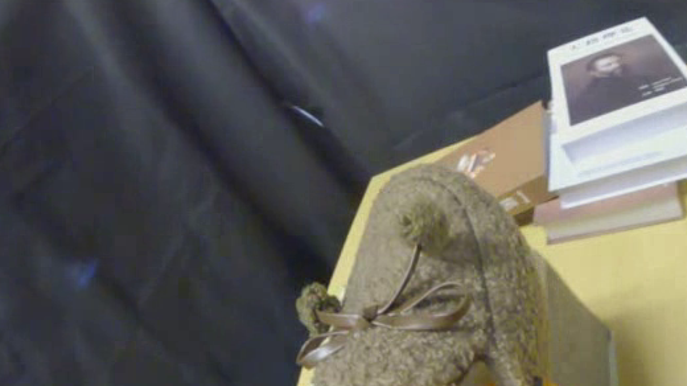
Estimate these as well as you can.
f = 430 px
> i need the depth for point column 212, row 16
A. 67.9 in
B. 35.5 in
B
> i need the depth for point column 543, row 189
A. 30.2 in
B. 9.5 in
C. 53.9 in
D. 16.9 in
D
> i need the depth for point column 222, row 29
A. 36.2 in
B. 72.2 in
A
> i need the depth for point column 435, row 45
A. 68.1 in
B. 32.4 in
B
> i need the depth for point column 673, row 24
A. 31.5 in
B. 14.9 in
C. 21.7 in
C
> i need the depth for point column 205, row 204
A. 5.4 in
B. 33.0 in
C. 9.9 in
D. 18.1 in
B
